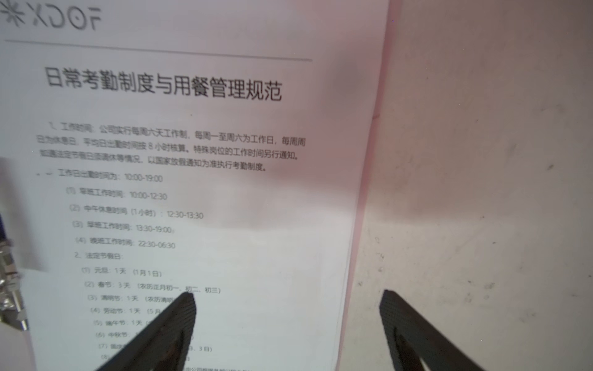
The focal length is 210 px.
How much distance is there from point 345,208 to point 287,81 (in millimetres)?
73

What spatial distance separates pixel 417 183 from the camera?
11.7 centimetres

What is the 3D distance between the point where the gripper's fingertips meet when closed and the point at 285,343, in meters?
0.08

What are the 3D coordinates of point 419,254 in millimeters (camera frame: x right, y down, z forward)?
(84, 41, 129)

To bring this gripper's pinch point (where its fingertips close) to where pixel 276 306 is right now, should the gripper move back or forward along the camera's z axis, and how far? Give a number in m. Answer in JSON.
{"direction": "forward", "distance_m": 0.046}

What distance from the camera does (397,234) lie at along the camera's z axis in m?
0.13

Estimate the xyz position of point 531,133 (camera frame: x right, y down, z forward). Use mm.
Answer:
(129, -25, 109)

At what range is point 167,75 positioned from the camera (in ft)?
0.34

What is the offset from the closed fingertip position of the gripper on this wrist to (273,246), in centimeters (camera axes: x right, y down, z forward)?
(-0.7, -1.4, 3.4)

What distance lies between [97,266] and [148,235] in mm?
42

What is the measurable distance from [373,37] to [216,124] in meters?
0.09

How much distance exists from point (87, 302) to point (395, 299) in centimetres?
19.1

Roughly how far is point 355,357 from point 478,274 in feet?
0.32

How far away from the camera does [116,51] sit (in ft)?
0.33

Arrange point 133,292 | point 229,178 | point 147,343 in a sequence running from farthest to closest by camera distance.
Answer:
point 133,292 > point 229,178 > point 147,343

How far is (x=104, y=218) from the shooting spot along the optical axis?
0.12 m

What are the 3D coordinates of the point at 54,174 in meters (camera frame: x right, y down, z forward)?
(-0.133, -0.006, 0.118)

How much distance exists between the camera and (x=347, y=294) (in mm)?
137

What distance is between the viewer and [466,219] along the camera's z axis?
123mm

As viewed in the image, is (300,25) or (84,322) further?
(84,322)

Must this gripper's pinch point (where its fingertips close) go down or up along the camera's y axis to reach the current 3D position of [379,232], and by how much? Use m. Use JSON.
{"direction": "up", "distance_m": 0.023}

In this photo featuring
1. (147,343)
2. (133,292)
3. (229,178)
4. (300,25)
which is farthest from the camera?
(133,292)

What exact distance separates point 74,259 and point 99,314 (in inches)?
1.64

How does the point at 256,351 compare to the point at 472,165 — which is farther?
the point at 256,351

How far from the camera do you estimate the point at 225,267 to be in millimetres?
133

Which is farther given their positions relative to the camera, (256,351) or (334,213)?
(256,351)

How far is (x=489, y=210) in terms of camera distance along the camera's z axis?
12.1 centimetres
